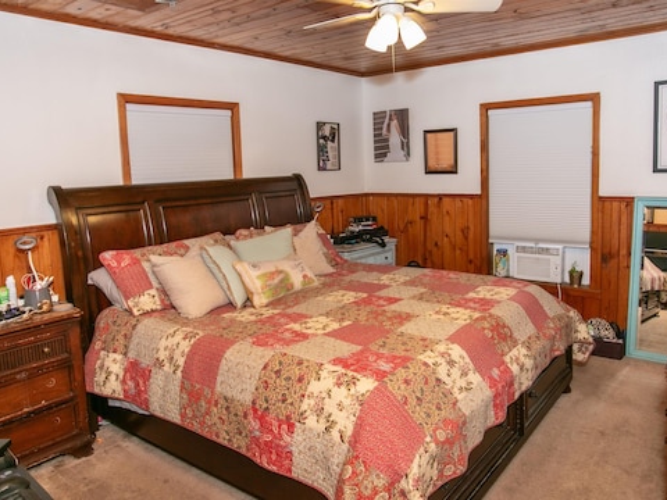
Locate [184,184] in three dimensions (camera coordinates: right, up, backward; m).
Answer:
(-1.04, 0.46, -3.94)

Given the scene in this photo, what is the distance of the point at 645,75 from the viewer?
4.06m

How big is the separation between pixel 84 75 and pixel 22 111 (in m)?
0.45

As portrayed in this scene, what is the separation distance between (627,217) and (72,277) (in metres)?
3.96

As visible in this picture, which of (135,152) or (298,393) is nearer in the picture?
(298,393)

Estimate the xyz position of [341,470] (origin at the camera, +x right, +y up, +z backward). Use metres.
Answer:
(0.03, -0.80, -2.01)

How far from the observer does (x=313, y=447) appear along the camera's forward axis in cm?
213

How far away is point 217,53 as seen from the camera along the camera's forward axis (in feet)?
14.1

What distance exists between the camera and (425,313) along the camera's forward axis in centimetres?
292

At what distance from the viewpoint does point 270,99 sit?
15.7 ft

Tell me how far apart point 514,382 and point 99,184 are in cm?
282

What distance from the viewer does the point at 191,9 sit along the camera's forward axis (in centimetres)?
332

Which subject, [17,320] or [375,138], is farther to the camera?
[375,138]

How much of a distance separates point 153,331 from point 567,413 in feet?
8.22

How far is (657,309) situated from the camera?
4271 mm

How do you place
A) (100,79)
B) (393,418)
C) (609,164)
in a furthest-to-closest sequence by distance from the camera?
(609,164), (100,79), (393,418)

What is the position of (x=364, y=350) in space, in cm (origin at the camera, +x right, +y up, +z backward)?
(14, -43, -239)

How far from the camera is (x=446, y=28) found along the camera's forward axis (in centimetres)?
389

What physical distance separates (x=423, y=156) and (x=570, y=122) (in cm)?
143

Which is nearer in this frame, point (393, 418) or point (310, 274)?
point (393, 418)

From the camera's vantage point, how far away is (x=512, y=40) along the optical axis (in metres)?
4.33

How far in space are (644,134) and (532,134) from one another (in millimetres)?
873

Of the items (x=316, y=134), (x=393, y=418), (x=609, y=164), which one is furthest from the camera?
(x=316, y=134)
